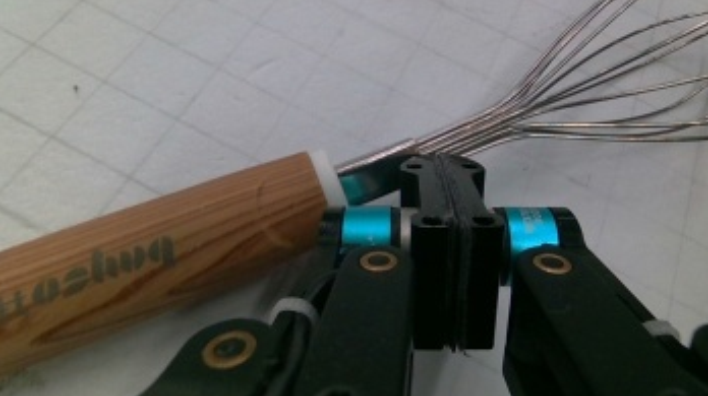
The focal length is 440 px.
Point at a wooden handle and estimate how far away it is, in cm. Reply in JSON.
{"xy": [78, 283], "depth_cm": 8.7}
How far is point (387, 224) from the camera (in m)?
0.08
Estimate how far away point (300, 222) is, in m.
0.10
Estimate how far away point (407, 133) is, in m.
0.13
